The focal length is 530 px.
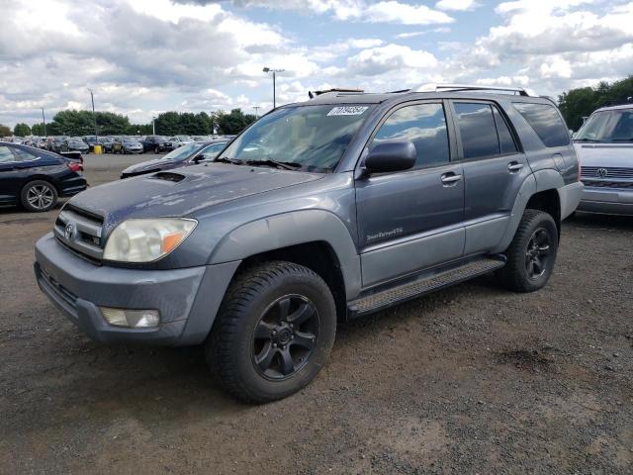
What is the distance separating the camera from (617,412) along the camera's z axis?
2924 mm

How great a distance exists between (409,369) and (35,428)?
2.21m

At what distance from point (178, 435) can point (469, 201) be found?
104 inches

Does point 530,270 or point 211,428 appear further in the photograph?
point 530,270

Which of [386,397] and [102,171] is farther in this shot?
[102,171]

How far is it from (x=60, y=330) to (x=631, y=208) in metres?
7.51

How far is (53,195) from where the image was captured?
34.1 ft

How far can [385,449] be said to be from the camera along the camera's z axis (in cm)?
261

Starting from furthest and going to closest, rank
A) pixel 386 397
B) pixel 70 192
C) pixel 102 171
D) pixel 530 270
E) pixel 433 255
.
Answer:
pixel 102 171, pixel 70 192, pixel 530 270, pixel 433 255, pixel 386 397

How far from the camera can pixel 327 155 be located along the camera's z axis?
348 centimetres

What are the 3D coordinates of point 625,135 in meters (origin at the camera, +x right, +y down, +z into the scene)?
(4.85, -1.61, 8.31)

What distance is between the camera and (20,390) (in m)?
3.21

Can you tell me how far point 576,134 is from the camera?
30.3ft

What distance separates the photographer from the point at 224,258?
271 cm

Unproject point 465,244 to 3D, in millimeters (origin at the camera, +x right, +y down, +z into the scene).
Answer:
(1147, 57, 4082)

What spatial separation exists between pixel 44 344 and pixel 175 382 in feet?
4.06

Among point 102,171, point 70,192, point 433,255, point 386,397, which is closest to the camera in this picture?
point 386,397

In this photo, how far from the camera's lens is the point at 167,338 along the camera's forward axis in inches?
104

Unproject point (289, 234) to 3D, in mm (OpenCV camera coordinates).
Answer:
(-151, -19, 2949)

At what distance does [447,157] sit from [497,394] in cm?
173

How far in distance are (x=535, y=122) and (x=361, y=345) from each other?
270 centimetres

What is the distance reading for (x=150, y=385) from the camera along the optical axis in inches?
130

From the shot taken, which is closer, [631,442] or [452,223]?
[631,442]
